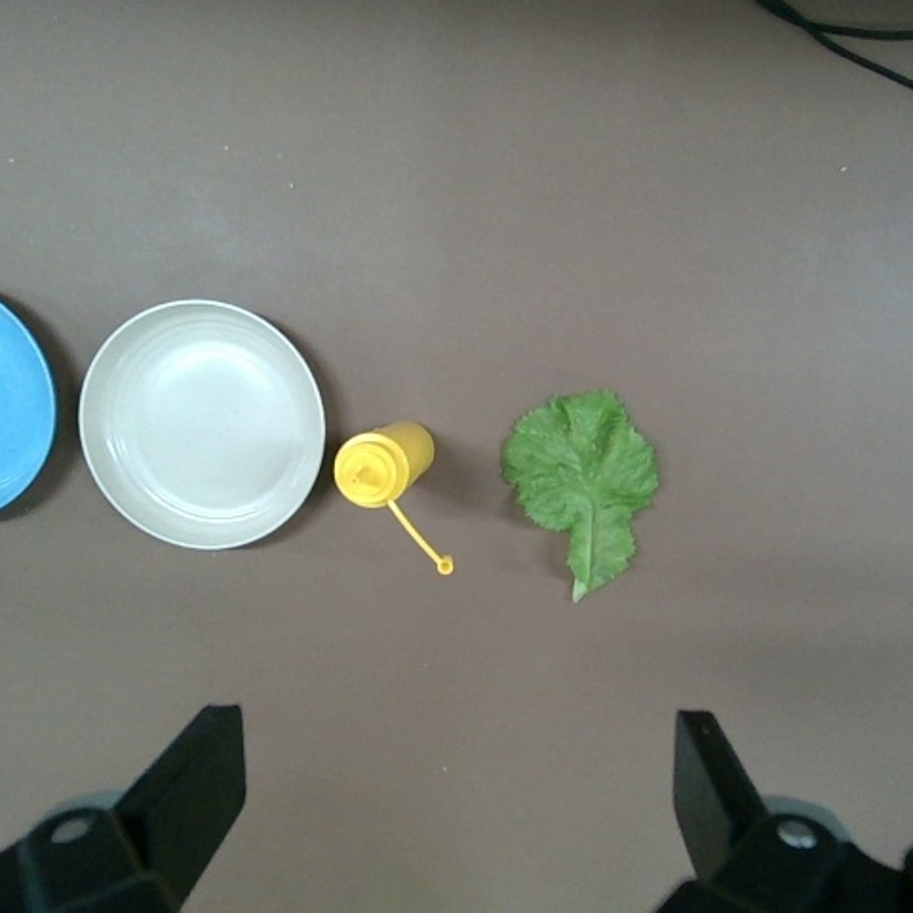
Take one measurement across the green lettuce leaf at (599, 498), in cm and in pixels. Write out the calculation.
Actual size ≈ 14.2 cm
Edge pixels: (546, 404), (631, 556)
Apparent size = √((631 − 546)² + (556 − 404)²) = 174 px
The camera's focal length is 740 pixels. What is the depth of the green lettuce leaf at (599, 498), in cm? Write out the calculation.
Depth = focal length × actual size / apparent size = 740 × 14.2 / 174 = 60.4 cm
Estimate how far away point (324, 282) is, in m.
0.588
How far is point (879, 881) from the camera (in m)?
0.101
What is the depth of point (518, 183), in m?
0.574
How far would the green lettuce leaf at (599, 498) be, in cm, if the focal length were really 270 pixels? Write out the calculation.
Depth = focal length × actual size / apparent size = 270 × 14.2 / 174 = 22.0 cm
